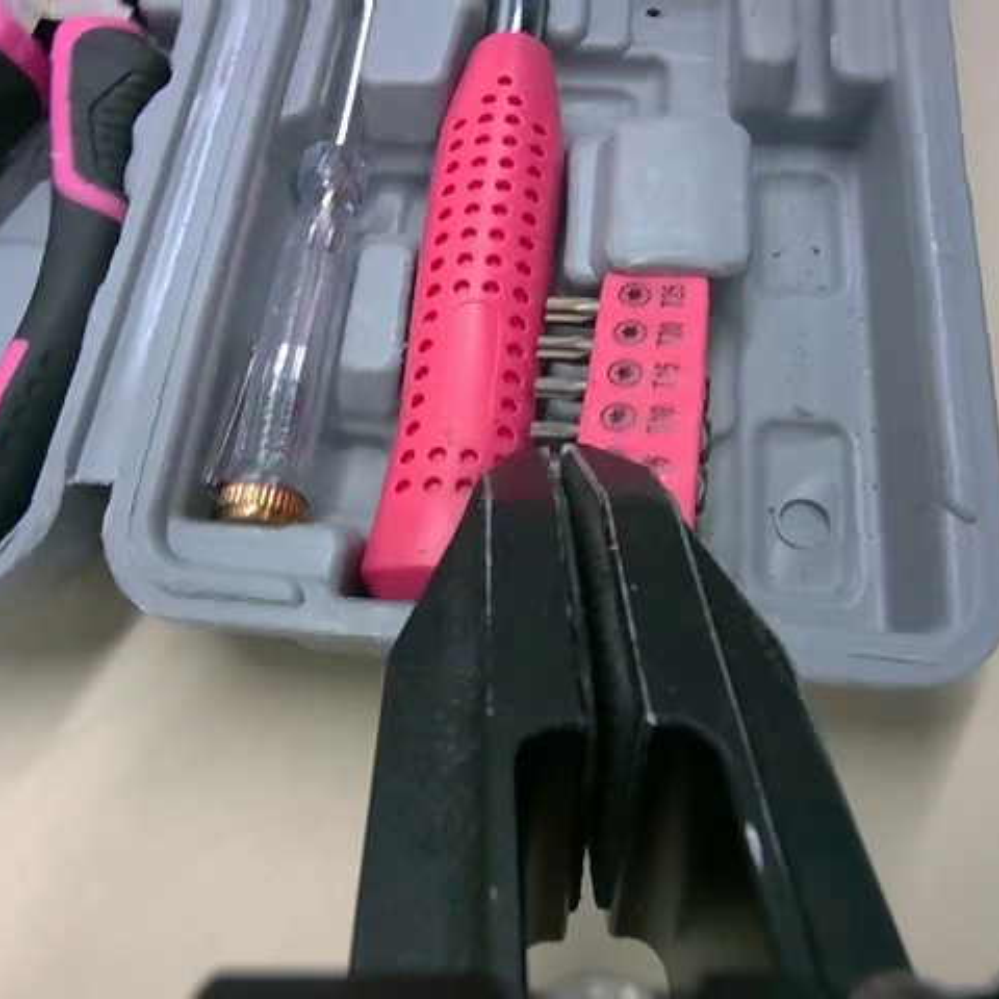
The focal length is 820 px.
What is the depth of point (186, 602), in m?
0.103
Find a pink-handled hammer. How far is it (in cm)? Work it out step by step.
Position in the image: (471, 313)
Edge pixels: (413, 305), (542, 328)
Size in the image = √((542 − 413)² + (328 − 305)²) = 131 px
True size ≈ 2.0 cm
Distance = focal length × true size / size in the image = 820 × 2.0 / 131 = 12.5 cm
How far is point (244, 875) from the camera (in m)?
0.117
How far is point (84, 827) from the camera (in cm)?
12.2
